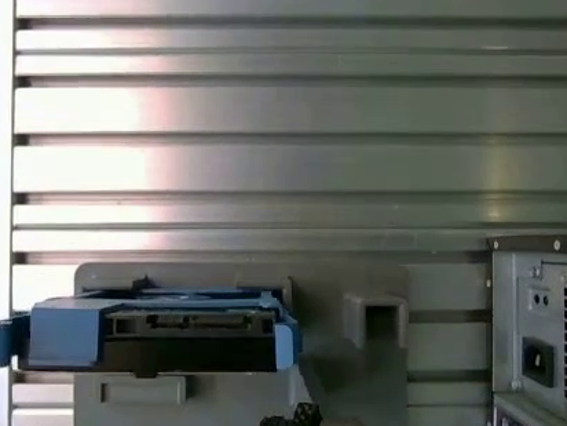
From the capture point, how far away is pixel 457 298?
0.37m

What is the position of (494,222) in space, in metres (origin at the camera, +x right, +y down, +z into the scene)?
(0.142, 0.007, 0.375)

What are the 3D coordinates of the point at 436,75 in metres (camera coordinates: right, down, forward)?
(0.104, -0.093, 0.378)

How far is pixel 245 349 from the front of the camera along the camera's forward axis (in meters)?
0.21

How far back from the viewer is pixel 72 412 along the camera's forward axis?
34.9 centimetres

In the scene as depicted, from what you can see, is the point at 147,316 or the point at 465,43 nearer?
the point at 147,316

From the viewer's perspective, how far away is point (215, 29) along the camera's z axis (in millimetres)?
370

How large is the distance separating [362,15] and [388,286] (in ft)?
0.60

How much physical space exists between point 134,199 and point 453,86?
0.23 m

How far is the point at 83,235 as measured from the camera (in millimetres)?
358

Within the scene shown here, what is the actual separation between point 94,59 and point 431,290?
275mm

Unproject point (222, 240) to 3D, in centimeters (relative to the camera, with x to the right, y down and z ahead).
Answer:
(-4.1, 1.8, 36.3)

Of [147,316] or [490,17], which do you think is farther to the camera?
[490,17]

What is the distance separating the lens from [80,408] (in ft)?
1.12

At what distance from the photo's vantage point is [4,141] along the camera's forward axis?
358mm

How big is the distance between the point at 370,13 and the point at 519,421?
27.4 centimetres

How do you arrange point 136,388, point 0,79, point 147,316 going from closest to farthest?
point 147,316 < point 136,388 < point 0,79

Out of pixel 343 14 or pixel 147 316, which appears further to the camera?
pixel 343 14

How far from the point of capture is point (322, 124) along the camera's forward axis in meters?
0.37

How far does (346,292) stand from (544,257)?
0.394 ft

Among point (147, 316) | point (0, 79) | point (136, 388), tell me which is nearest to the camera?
point (147, 316)

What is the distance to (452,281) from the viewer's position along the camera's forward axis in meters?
0.37

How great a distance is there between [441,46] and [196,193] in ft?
0.64
